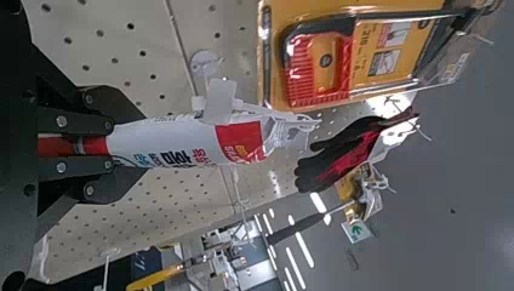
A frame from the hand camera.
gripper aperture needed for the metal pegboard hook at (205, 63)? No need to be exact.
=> around 32 millimetres
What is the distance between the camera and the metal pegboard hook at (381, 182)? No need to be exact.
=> around 580 millimetres
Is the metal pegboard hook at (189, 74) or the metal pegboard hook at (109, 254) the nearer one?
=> the metal pegboard hook at (189, 74)
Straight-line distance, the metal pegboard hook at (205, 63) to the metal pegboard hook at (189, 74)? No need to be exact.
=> around 24 millimetres
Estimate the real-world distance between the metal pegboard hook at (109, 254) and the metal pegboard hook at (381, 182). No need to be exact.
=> around 591 millimetres
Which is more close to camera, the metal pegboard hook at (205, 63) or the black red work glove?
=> the metal pegboard hook
